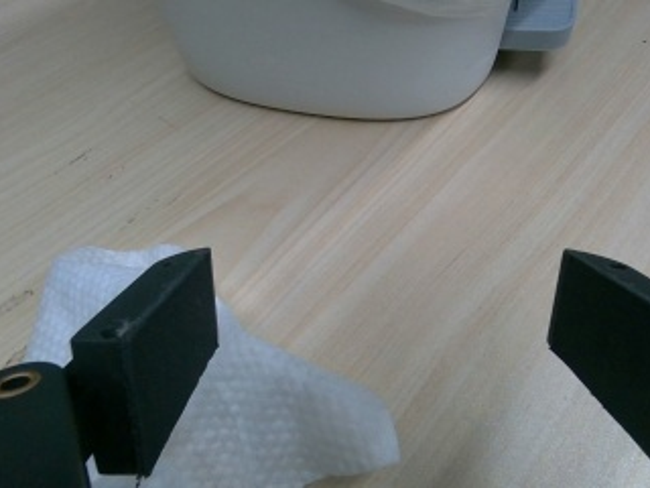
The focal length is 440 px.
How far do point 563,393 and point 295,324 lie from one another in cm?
9.3

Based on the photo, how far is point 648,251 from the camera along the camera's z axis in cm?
16.3

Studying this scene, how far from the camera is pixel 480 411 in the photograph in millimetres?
138

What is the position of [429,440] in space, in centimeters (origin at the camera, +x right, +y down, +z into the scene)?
(3.3, 6.1, 13.6)

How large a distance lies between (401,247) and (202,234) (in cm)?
8.4

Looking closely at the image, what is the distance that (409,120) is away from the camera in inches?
8.63

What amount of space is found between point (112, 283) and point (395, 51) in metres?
0.144

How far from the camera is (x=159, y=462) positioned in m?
0.125

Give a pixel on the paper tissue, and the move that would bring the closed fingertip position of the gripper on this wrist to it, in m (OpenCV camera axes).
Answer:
(271, 407), offset (-0.030, 0.039, 0.015)

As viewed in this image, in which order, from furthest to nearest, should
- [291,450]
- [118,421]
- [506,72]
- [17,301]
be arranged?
[506,72], [17,301], [291,450], [118,421]

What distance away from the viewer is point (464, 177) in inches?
7.69

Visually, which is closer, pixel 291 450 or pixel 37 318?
pixel 291 450

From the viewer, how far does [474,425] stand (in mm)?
136

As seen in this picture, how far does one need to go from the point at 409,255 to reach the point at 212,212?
8.8 cm

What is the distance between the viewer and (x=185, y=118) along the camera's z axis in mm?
238

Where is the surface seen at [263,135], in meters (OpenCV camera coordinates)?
(-0.031, -0.055, 0.223)

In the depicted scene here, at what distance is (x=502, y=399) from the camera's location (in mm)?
140

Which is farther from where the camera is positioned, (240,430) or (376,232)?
(376,232)
